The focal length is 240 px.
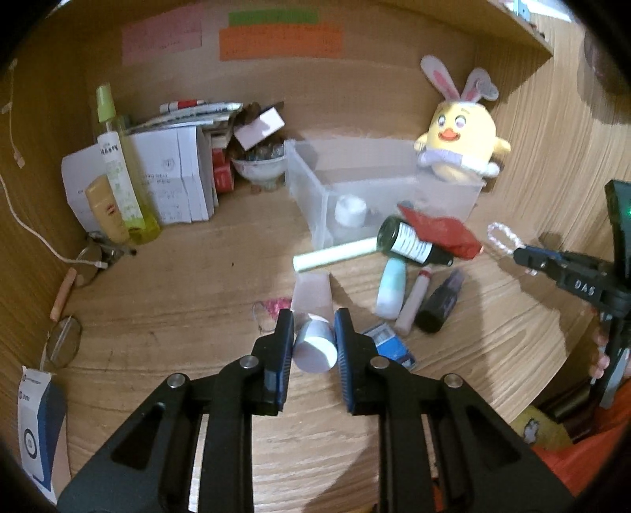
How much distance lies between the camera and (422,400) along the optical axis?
60mm

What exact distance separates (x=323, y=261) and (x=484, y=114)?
42.1 centimetres

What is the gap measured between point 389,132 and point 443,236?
0.315m

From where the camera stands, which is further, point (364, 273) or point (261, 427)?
point (364, 273)

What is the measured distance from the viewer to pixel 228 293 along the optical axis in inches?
8.83

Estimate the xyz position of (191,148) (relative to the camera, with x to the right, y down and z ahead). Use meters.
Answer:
(-0.140, -0.121, 0.232)

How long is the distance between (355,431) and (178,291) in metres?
0.210

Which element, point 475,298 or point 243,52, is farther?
point 243,52

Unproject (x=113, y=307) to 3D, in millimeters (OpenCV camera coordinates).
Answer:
(-224, 58, 196)

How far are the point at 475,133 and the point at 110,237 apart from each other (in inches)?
24.05

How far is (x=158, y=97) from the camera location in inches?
11.04

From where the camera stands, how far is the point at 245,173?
0.346 meters

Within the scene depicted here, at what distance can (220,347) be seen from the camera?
18.3 centimetres

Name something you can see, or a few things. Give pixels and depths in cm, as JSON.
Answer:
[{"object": "teal tube", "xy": [390, 287], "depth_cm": 21.9}, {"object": "spray bottle", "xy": [118, 166], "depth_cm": 19.7}, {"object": "pale pink tube", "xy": [311, 296], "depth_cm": 16.3}, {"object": "blue box", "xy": [390, 345], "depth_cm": 18.2}, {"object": "pale green tube", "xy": [335, 254], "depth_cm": 25.2}, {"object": "dark green bottle", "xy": [410, 240], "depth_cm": 22.9}]

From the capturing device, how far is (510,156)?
0.343 metres

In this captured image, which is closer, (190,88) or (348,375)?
(348,375)

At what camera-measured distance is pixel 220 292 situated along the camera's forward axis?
0.225 m

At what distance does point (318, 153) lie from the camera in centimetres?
34.2
